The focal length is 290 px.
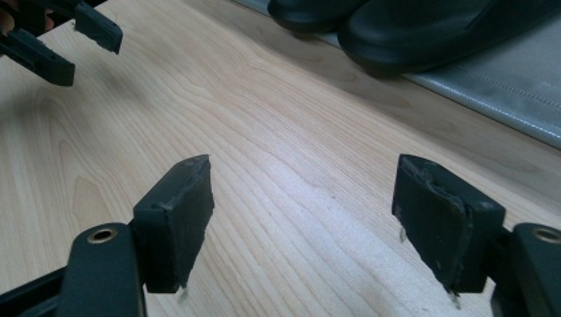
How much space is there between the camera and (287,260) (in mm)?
164

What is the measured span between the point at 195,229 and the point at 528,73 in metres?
0.243

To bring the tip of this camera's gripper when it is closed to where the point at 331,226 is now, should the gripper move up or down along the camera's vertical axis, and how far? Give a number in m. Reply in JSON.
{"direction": "down", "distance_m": 0.034}

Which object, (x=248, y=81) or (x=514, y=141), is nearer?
(x=514, y=141)

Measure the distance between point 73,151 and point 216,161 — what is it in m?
0.142

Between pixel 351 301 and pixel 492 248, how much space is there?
9.5cm

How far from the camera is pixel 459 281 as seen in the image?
0.072m

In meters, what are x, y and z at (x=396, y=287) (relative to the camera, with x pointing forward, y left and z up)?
(0.145, -0.059, -0.066)

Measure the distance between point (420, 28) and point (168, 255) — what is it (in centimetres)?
21.7

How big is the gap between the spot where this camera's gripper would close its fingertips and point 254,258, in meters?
0.080

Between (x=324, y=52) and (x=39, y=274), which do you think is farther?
(x=324, y=52)

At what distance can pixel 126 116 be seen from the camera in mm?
268

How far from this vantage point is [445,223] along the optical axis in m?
0.074

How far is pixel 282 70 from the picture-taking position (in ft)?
0.859

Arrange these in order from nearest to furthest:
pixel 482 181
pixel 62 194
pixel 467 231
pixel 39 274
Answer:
pixel 467 231
pixel 482 181
pixel 39 274
pixel 62 194

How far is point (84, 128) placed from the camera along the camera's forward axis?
0.270m

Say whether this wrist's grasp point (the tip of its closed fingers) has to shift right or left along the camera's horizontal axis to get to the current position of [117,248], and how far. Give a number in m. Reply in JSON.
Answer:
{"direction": "left", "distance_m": 0.043}

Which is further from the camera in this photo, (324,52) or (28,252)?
(324,52)

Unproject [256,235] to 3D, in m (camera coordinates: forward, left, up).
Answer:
(0.176, 0.015, -0.047)

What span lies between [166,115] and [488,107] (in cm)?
24.9

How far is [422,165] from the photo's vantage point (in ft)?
0.291

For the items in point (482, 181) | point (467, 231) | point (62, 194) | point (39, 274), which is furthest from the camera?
point (62, 194)

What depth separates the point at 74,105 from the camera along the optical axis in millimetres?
296

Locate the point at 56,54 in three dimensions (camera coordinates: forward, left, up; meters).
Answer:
(0.197, 0.155, 0.072)

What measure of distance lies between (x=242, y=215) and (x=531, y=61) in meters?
0.231

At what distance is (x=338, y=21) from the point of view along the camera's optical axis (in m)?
0.247

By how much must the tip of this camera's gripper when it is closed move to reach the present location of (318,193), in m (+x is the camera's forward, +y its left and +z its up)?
(0.072, -0.016, -0.016)
